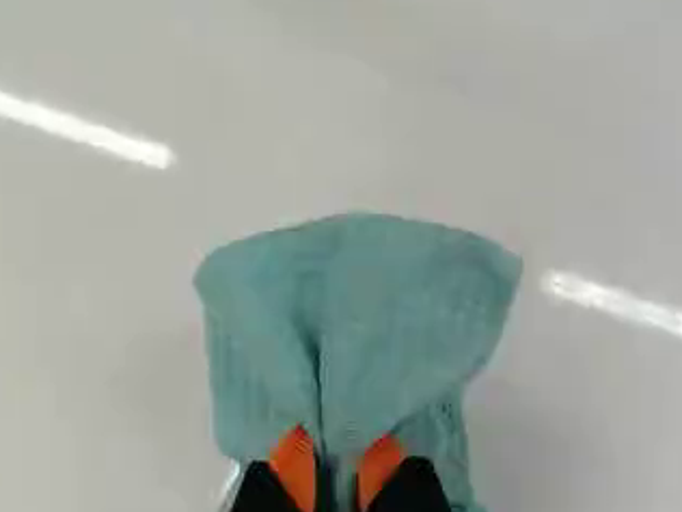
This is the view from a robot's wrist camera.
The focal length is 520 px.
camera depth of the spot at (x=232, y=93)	348 mm.
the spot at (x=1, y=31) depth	363 mm.
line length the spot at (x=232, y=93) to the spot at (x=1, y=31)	161 mm.
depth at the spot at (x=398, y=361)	174 mm.
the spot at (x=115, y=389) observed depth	284 mm.
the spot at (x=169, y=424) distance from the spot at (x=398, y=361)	167 mm.
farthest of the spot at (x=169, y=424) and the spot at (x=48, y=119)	The spot at (x=48, y=119).
